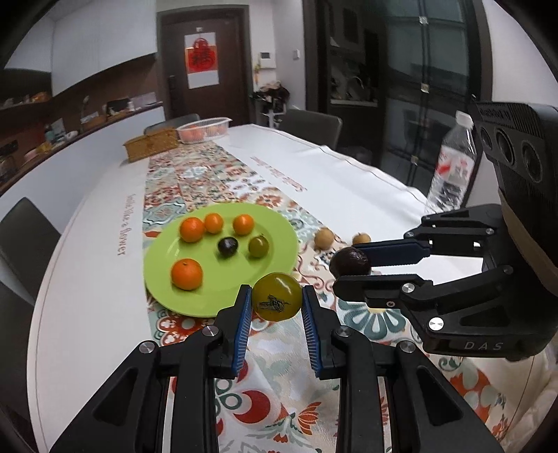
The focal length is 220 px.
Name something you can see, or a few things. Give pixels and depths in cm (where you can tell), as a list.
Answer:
- yellow-green tomato (276, 296): 11.0 cm
- white tablecloth (87, 279)
- patterned table runner (195, 181): 50.8 cm
- dark purple fruit (349, 262): 13.2 cm

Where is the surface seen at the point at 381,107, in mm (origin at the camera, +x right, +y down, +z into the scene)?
(725, -895, 1152)

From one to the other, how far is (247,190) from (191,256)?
216mm

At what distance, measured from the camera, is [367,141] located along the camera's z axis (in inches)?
91.32

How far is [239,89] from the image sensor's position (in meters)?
1.979

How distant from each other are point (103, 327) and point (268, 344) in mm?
223

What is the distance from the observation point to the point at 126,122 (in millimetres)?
1272

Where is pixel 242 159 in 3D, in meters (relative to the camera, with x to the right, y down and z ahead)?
(-0.104, -0.234, 0.617)

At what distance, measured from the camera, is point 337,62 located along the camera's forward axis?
2008 millimetres

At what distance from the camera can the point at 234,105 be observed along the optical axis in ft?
6.812

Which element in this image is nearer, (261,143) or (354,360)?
(354,360)

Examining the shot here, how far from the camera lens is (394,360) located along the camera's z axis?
64mm

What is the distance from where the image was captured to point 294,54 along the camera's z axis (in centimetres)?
150.0

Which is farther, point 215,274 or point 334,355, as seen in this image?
point 215,274

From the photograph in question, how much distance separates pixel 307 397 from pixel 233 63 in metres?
2.665

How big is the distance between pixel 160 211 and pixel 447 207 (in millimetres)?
552

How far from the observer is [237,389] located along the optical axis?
160mm

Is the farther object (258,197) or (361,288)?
(258,197)
